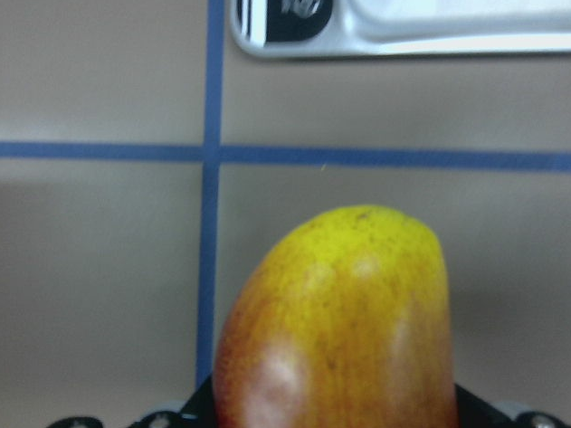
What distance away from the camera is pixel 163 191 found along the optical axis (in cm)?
23.8

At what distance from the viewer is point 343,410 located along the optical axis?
0.347ft

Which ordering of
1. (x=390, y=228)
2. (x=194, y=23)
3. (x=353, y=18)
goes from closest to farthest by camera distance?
(x=390, y=228) → (x=353, y=18) → (x=194, y=23)

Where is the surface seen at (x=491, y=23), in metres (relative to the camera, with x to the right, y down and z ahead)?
(0.101, -0.094, 0.204)

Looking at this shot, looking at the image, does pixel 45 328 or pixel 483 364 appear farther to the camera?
pixel 45 328

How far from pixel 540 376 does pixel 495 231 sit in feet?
0.265

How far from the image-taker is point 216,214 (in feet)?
0.769

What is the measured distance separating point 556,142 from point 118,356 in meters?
0.266

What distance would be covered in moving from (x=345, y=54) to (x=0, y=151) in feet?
0.681

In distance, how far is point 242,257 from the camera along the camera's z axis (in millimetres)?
234

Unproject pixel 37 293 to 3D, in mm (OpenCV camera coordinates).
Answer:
(-148, 48, 250)

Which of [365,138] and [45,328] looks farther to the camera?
[45,328]

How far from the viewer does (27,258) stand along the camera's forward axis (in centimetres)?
25.0

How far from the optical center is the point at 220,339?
130mm

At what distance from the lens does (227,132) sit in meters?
0.231

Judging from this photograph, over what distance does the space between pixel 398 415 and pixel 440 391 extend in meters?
0.015

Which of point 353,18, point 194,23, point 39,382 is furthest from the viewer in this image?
point 39,382

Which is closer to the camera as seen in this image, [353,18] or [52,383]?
[353,18]

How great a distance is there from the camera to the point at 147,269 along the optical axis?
0.791 feet

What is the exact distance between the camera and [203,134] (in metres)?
0.233

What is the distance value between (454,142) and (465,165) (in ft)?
0.043

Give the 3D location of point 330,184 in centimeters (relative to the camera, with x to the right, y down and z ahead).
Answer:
(2.4, -1.6, 22.6)

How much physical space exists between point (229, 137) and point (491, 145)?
0.454ft
